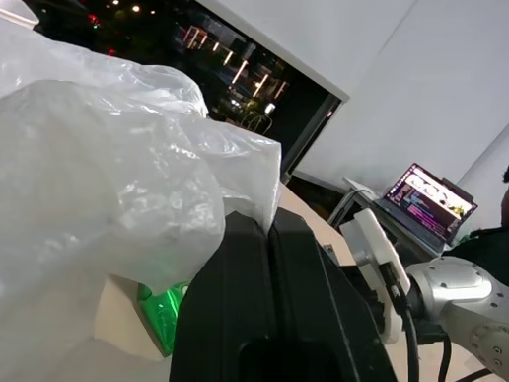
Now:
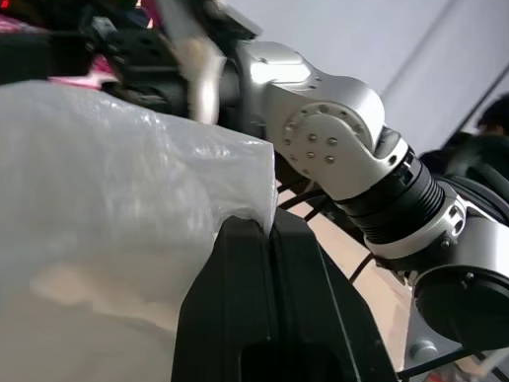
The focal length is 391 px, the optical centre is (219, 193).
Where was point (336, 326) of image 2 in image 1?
on the gripper
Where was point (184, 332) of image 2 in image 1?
on the gripper
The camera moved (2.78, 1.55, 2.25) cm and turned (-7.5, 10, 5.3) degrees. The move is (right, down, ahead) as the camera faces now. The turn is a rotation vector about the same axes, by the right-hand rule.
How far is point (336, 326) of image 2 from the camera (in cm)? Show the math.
Match in image 1: it moves with the camera, so can't triangulate
Estimated depth ≈ 5.9 cm
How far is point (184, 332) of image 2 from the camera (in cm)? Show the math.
Match in image 1: it moves with the camera, so can't triangulate
Estimated depth ≈ 6.0 cm
